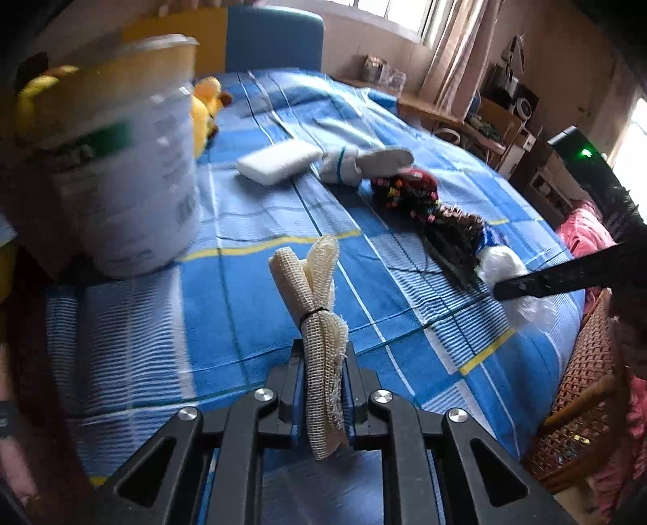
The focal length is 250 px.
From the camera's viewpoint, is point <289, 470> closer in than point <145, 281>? Yes.
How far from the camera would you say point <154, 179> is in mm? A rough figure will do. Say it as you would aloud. One hundred twenty-four millimetres.
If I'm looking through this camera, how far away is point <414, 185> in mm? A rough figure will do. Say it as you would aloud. Two hundred sixty-eight millimetres.
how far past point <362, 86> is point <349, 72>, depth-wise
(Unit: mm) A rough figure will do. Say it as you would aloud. One hundred forty-one millimetres.
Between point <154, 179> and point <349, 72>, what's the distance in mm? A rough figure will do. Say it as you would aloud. One thousand three hundred eighty-eight millimetres.
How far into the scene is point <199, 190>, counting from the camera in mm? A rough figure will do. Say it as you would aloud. Two hundred thirty-two millimetres.
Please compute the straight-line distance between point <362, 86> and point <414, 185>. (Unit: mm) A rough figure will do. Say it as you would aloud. Nine hundred thirty-nine millimetres.
